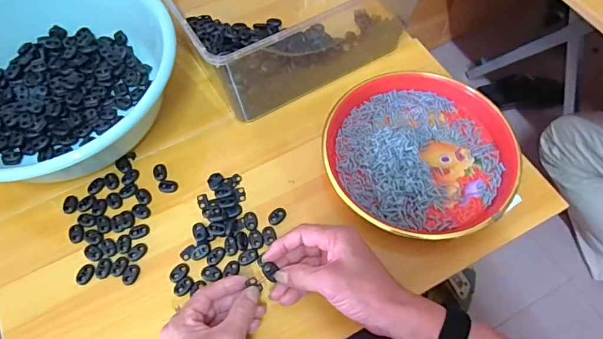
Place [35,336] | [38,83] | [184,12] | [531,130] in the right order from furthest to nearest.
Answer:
1. [531,130]
2. [184,12]
3. [38,83]
4. [35,336]

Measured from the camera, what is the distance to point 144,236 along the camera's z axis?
0.480 m

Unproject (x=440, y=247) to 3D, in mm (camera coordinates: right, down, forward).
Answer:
(151, 85, 478)

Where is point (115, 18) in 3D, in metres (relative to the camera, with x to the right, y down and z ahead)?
(-0.243, -0.197, 0.574)

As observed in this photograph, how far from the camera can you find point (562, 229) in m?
0.946

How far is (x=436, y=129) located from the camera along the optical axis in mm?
531

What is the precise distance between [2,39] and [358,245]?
501 mm

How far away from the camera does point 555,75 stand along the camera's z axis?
103.8 cm

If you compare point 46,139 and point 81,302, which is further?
point 46,139

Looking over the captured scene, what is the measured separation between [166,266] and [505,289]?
751 mm

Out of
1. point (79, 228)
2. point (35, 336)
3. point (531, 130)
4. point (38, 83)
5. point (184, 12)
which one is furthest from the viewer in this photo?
point (531, 130)

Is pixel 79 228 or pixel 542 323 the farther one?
pixel 542 323

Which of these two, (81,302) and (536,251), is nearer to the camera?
(81,302)

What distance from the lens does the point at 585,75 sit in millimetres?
1165

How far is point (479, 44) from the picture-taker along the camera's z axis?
1.395 m

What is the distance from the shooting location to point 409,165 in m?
0.503

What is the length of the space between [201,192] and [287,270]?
0.496 ft

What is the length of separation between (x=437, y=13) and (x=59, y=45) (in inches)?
32.29

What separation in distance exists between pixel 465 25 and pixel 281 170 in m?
1.115

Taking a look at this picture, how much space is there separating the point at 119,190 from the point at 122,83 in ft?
0.485

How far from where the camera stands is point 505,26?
1.282 m

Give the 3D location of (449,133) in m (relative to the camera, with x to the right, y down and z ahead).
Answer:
(0.178, -0.044, 0.531)

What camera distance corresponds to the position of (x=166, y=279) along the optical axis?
459mm
